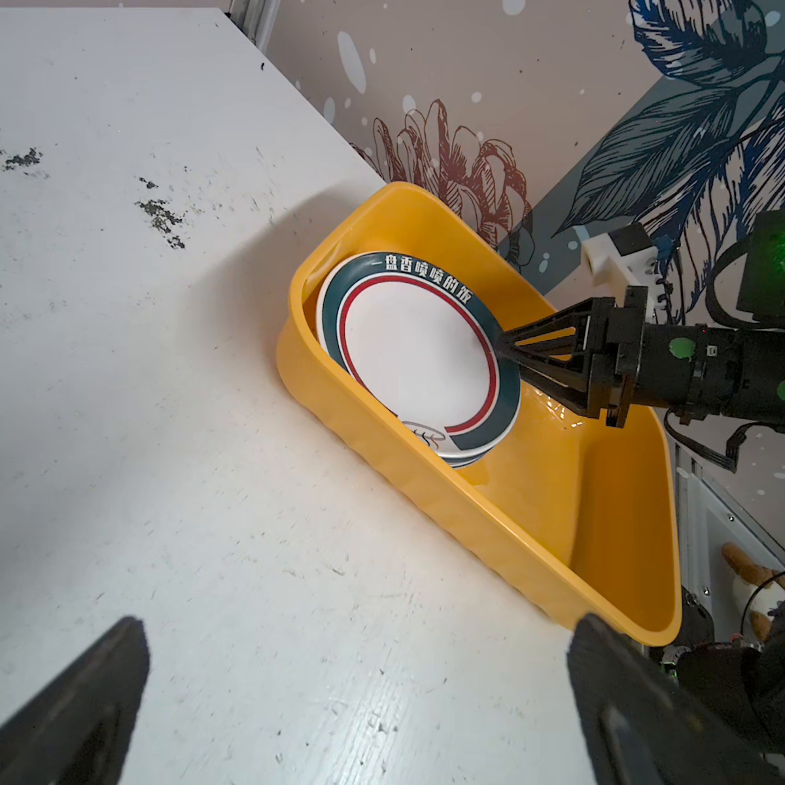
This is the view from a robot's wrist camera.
**In image terms, is the green-rimmed plate at (405, 325) left of the end effector?**
no

**Along the approach direction, how far is the green-rimmed plate at (405, 325) past the fingertips? Measure in centimetres.**
about 29.1cm

**What is the projected distance from the fingertips to the plastic bin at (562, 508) along the approach direction? Measure in centimetres.**
about 25.7cm

